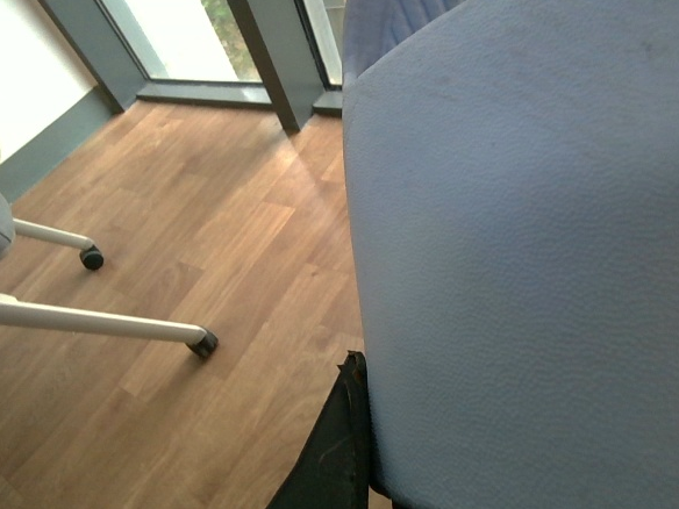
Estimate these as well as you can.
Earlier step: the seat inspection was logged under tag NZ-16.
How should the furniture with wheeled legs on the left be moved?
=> Roll it gently on its casters
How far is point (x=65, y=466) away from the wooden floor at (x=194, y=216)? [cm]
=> About 66.1 cm
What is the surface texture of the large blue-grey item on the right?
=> Fine pebbled, leather-like grain
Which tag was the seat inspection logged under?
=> NZ-16
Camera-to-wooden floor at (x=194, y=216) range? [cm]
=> About 127.0 cm
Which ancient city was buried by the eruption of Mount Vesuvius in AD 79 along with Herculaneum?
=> Pompeii was buried by the eruption along with Herculaneum.
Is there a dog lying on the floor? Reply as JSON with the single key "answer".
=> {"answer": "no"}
